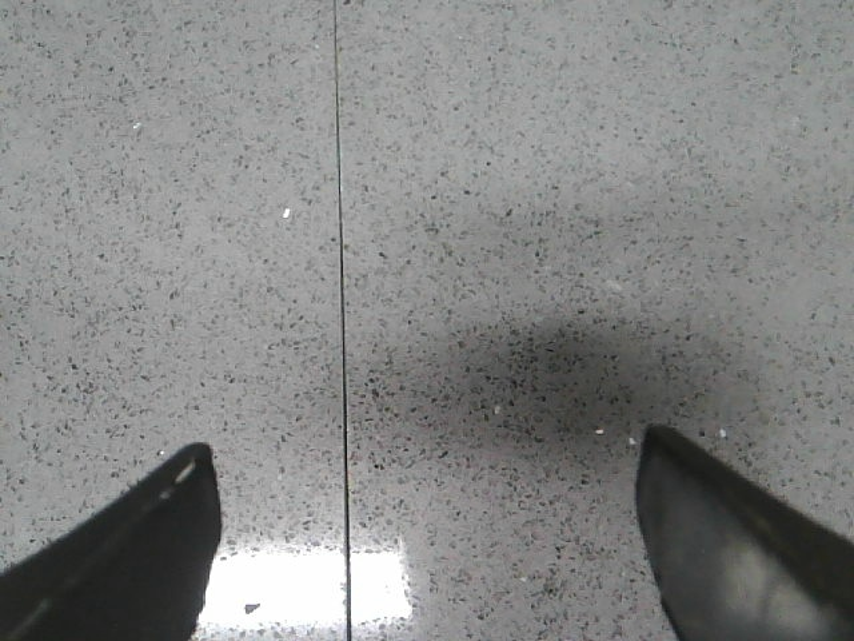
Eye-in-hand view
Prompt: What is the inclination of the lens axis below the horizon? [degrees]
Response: 80 deg

